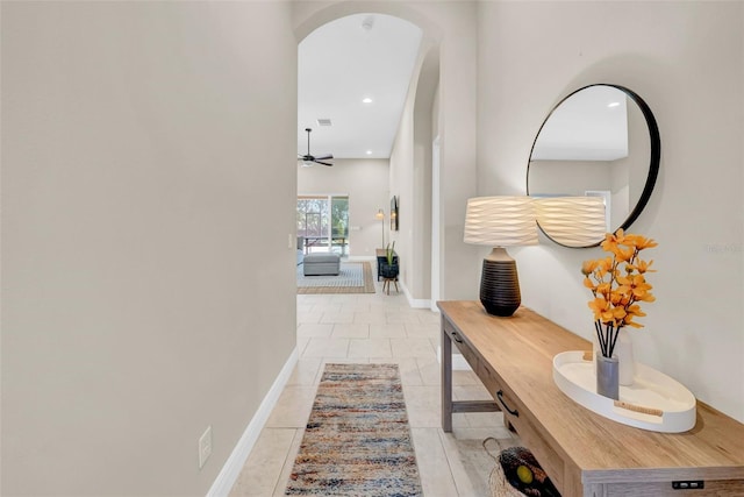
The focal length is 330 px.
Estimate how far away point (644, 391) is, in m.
0.87
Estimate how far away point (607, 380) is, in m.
0.88
